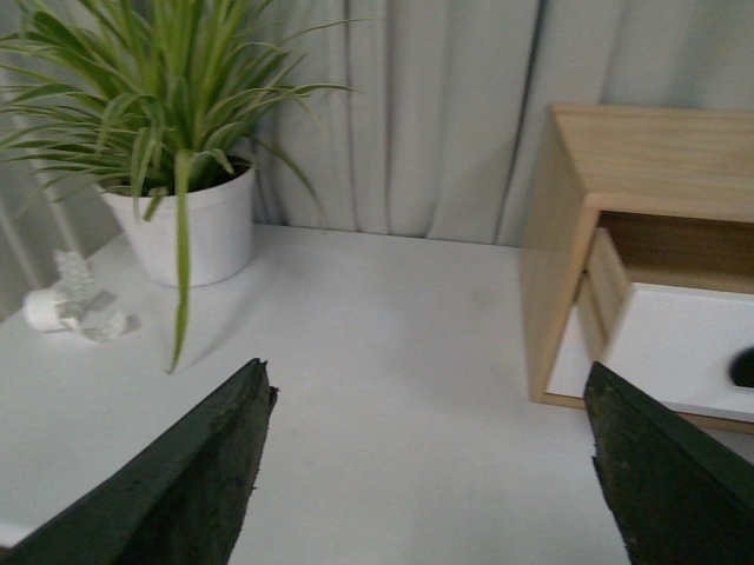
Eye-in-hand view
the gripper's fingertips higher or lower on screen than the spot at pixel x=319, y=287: Lower
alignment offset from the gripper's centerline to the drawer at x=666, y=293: Right: 5.6 inches, down: 2.2 inches
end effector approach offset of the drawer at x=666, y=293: 5.3 inches
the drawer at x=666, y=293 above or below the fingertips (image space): Above
